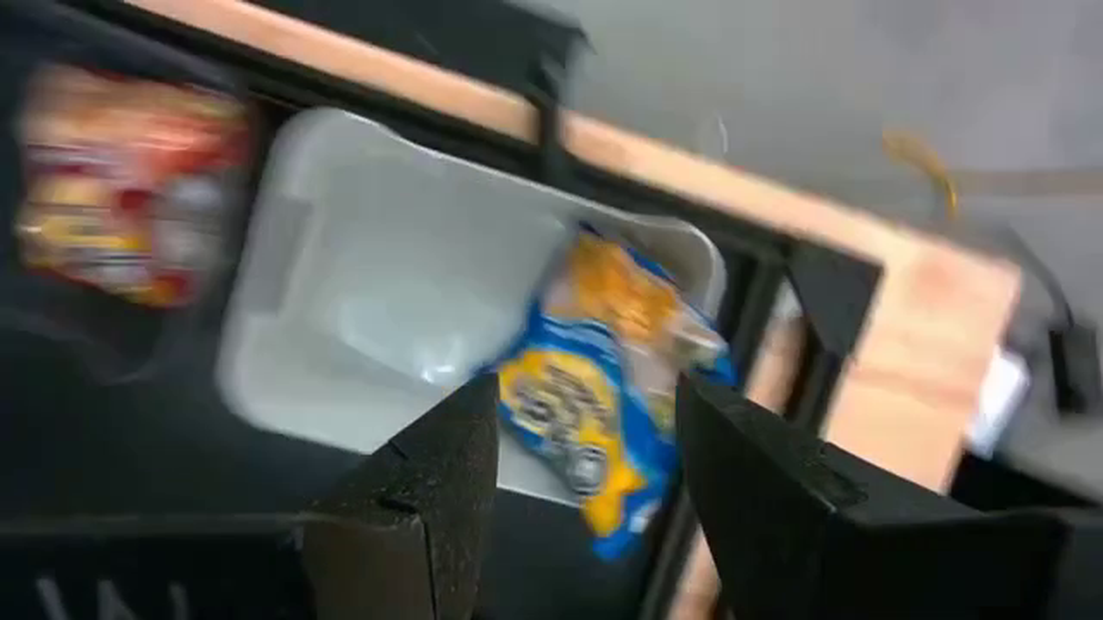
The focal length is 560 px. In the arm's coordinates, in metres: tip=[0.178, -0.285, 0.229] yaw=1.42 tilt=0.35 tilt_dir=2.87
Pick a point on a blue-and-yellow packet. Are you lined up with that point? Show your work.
Blue-and-yellow packet: pixel (604, 345)
Going straight down, the gripper lands at: (555, 337)
Offset right in the picture ~ 0.023 m
Offset up in the picture ~ -0.003 m
Picture right, in the arm's axes = (cos(yaw), sin(yaw)) = (cos(1.42), sin(1.42)) = (0.150, 0.989)
Picture up, in the arm's axes = (-sin(yaw), cos(yaw)) = (-0.989, 0.150)
Move = offset right * picture right + offset up * picture up = 0.023 * (0.150, 0.989) + (-0.003) * (-0.989, 0.150) = (0.006, 0.022) m
Target = tip + move = (0.178, -0.285) + (0.006, 0.022) = (0.184, -0.263) m
Distance to move = sqrt(0.006**2 + 0.022**2) = 0.023 m
Lined up (within 0.02 m)? 0.023 >= 0.02, so no
